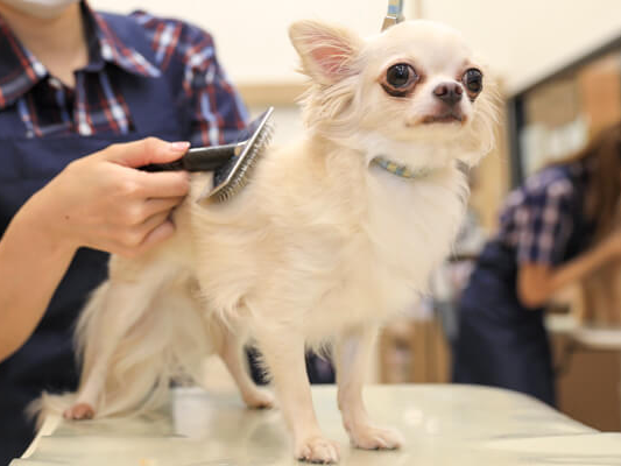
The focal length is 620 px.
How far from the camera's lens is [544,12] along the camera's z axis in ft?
12.0

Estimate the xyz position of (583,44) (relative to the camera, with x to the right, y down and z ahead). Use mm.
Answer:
(1484, -1025, 3383)

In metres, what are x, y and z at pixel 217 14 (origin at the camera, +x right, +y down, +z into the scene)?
(-0.46, -1.08, 3.08)

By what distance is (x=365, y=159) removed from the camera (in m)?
0.78

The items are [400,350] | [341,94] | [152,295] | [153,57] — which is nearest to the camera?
[341,94]

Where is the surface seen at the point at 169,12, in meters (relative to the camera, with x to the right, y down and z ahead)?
(-0.75, -1.17, 3.33)

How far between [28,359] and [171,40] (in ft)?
2.20

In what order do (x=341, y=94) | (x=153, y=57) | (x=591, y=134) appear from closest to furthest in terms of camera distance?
(x=341, y=94) → (x=153, y=57) → (x=591, y=134)

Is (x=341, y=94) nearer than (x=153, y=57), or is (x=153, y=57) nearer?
(x=341, y=94)

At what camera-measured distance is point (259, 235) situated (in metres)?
0.84

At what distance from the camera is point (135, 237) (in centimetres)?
88

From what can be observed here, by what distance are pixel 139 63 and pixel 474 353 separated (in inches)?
72.3

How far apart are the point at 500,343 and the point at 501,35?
216cm

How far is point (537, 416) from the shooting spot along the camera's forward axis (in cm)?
97

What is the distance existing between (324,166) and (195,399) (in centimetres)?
55

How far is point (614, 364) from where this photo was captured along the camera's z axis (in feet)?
9.96

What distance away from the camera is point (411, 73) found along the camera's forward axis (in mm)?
724

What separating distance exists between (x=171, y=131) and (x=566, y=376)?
250 centimetres

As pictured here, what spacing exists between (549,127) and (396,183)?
11.3 ft

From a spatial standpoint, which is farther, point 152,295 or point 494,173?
point 494,173

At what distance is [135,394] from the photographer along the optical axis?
1.04 m

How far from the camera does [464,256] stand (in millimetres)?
3187

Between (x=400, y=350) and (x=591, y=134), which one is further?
(x=400, y=350)
